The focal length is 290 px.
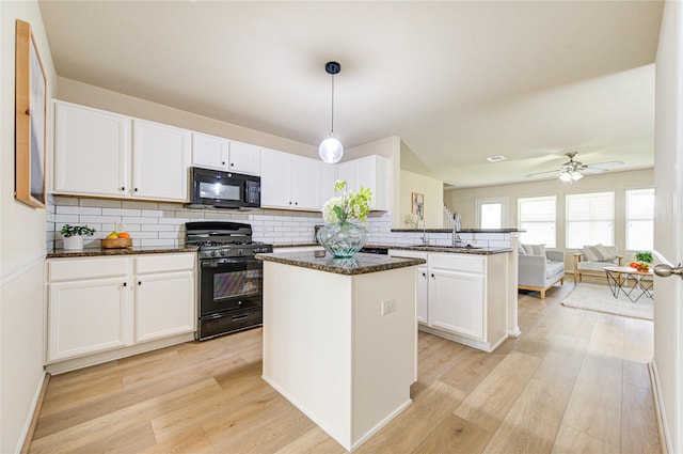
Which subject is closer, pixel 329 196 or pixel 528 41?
pixel 528 41

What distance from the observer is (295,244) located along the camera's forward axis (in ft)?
13.5

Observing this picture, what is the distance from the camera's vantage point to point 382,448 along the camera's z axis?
1496 mm

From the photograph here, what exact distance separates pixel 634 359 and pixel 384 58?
131 inches

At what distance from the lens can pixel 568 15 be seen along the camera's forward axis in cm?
188

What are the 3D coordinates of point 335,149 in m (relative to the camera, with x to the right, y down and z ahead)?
(-0.05, -0.72, 2.71)

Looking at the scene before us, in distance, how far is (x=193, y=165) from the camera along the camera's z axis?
3.12 meters

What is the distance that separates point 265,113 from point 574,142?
4657 mm

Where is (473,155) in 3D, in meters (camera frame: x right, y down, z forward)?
(2.43, -1.32, 5.39)

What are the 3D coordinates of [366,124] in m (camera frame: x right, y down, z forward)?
(0.33, -1.34, 3.82)

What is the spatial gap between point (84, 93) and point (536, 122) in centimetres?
504

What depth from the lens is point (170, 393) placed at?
78.2 inches

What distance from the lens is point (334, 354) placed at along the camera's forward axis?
1.59 m

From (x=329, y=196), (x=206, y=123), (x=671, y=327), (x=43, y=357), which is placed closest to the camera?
(x=671, y=327)

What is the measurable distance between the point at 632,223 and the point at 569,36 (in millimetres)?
6573

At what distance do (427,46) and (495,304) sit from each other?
2347 millimetres

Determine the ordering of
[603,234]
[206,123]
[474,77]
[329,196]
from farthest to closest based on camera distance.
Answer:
[603,234] → [329,196] → [206,123] → [474,77]

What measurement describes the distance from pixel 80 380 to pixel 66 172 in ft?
5.41

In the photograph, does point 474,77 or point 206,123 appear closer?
point 474,77

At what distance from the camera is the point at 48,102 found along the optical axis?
7.14ft

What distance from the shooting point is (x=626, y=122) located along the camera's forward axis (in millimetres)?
3705

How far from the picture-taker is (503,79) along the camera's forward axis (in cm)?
270

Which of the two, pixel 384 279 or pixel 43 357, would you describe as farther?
pixel 43 357
